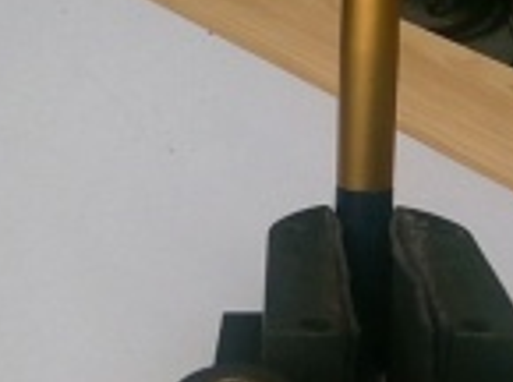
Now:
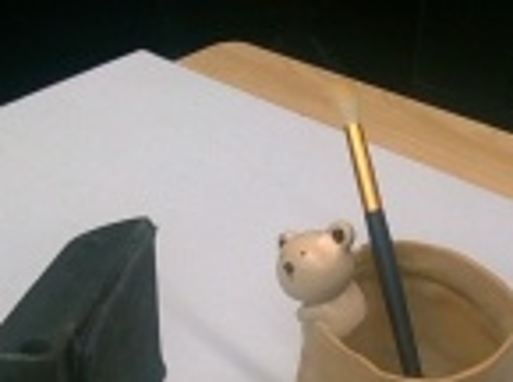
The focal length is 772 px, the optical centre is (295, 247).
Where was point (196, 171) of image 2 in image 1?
[47, 121]
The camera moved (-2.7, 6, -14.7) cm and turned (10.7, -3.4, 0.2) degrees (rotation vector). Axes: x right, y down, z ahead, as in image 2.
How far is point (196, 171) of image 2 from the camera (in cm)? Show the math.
Same point in image 1: (47, 121)
Lens distortion: small
With the camera's turn undone = (47, 121) rotated by (-10.7, 3.4, -0.2) degrees = (99, 268)
Parallax in x = 99 - 196 = -97 px
Pixels from centre = 99 - 295 = -196 px
Depth = (focal length * move right - pixels from centre * move ahead) / parallax = (772 * (-2.7) - (-196) * (-14.7)) / (-97) = (-2084.4 - 2881.2) / (-97) = -4965.6 / (-97) = 51.2 cm
